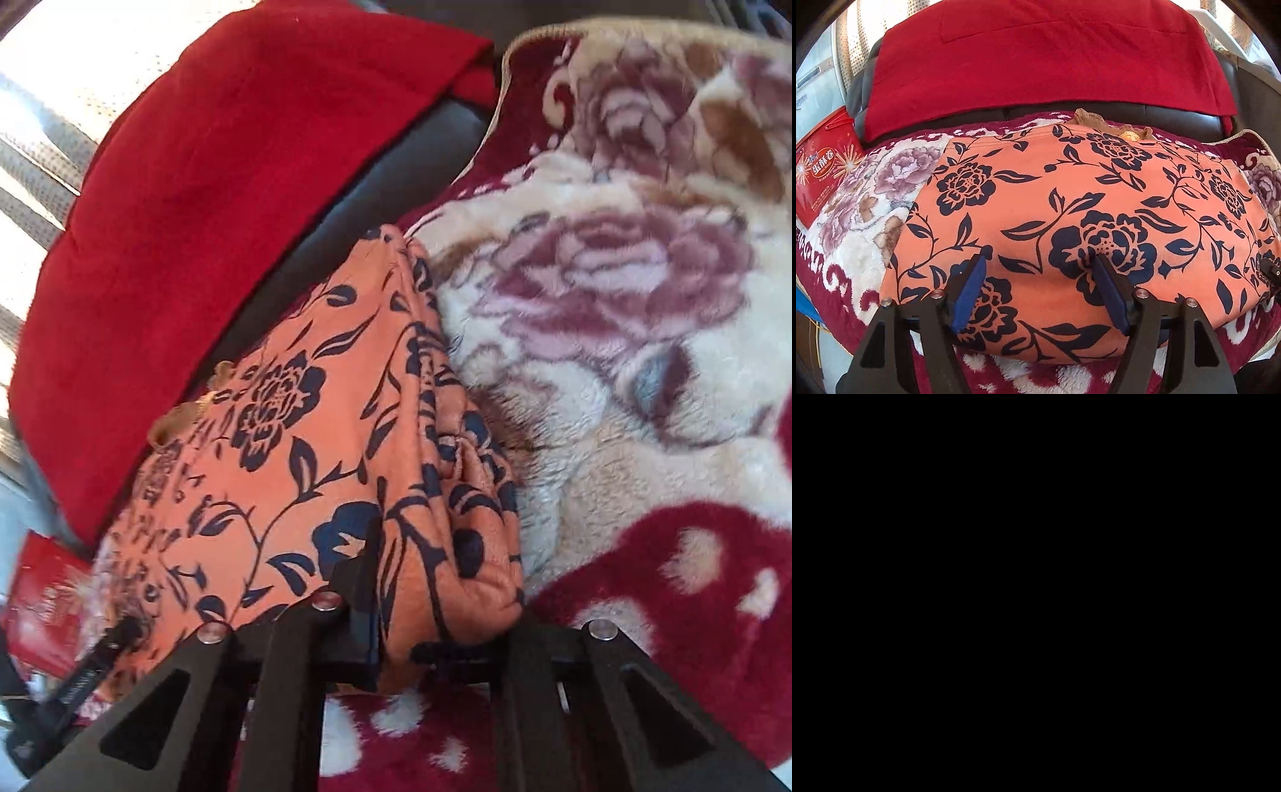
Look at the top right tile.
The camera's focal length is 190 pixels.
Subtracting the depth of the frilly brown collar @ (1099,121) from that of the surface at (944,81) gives 10.6 cm.
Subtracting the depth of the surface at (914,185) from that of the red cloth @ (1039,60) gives 9.1 cm.
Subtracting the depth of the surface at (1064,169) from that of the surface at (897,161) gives 10.3 cm.
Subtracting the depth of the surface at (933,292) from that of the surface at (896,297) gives 4.0 cm.
